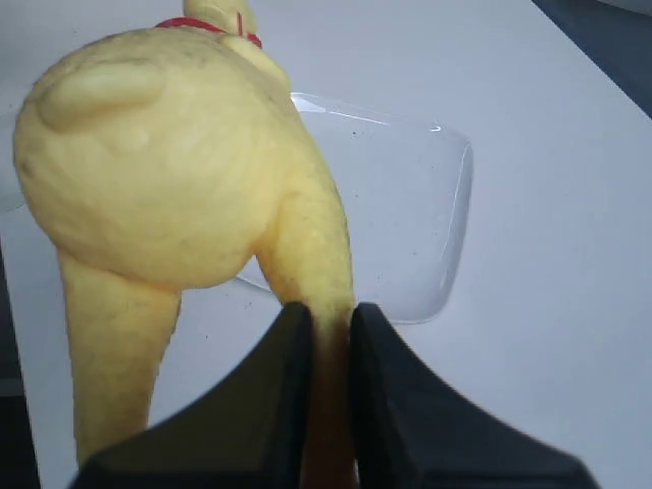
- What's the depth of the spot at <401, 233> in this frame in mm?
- 509 millimetres
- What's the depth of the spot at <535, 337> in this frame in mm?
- 468 millimetres
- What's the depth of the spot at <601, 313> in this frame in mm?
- 481 millimetres
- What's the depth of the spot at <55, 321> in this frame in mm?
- 453 millimetres
